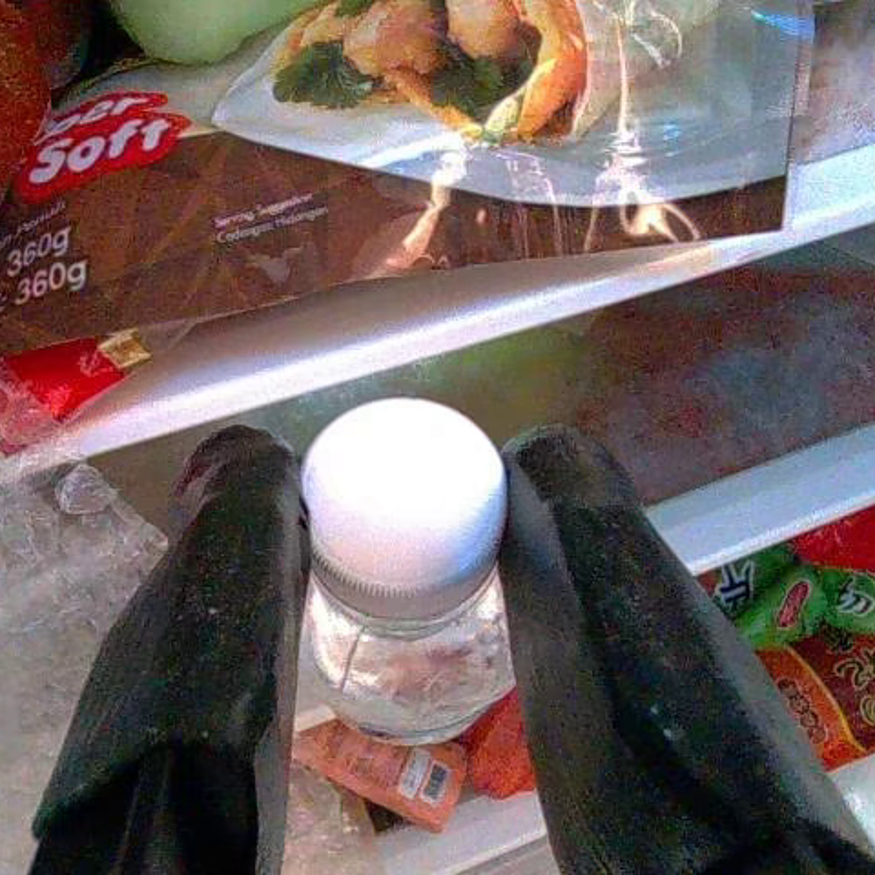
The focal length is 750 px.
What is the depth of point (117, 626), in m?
0.068
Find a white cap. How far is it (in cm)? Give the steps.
Location: (401, 474)
Edge pixels: (403, 400), (403, 618)
Size in the image = 618 - 400 = 218 px
True size ~ 2.8 cm
Distance = focal length * true size / size in the image = 750 * 2.8 / 218 = 9.6 cm
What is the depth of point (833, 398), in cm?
44.5
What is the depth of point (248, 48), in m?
0.178
